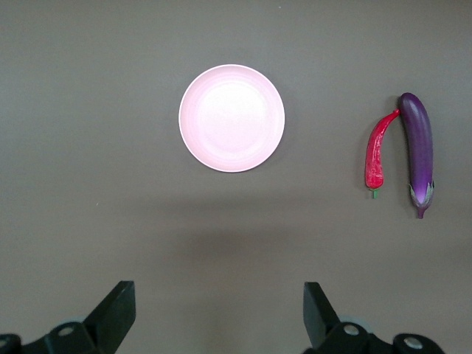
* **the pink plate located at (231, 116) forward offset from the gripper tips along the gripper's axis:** 0.40 m
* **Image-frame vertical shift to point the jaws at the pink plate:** up
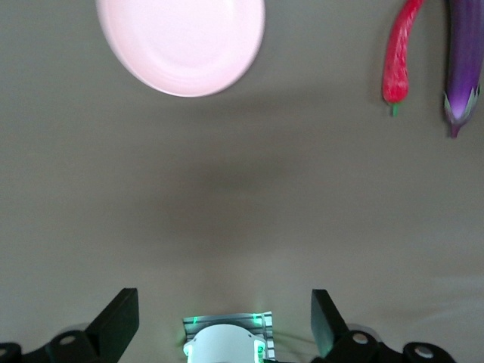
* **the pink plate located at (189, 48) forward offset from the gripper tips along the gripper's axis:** 0.25 m
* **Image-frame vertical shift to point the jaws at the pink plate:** up
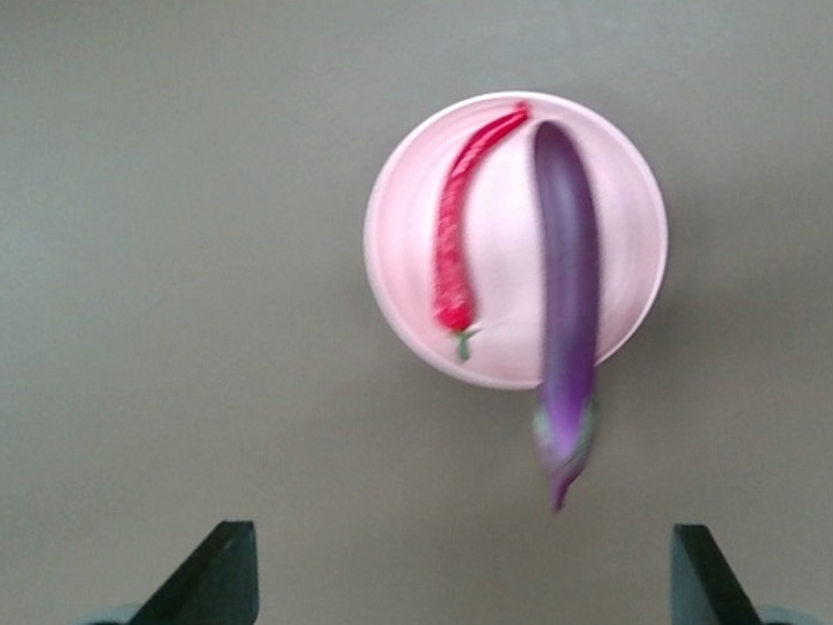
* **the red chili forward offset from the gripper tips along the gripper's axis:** 0.32 m
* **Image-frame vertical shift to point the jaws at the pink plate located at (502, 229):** up
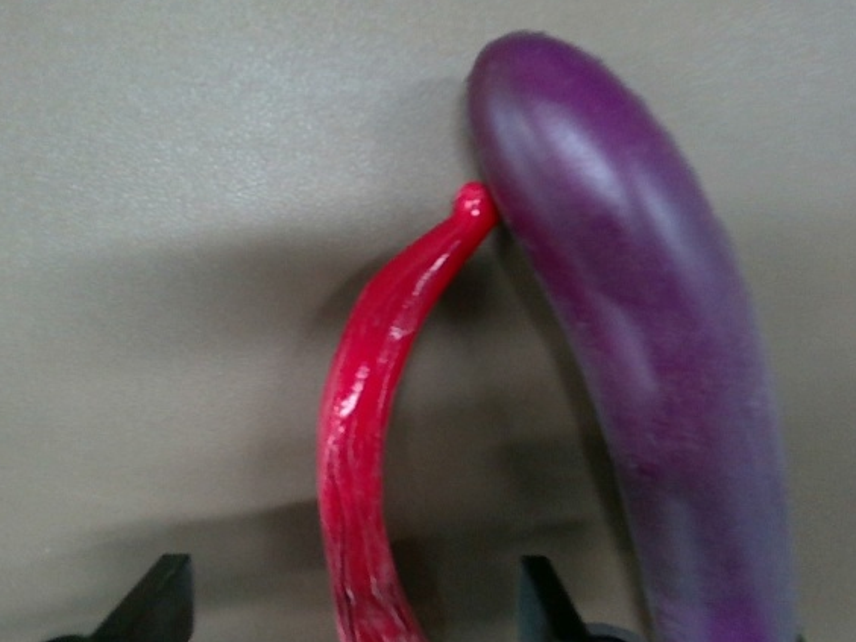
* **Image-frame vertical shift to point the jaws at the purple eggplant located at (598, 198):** up
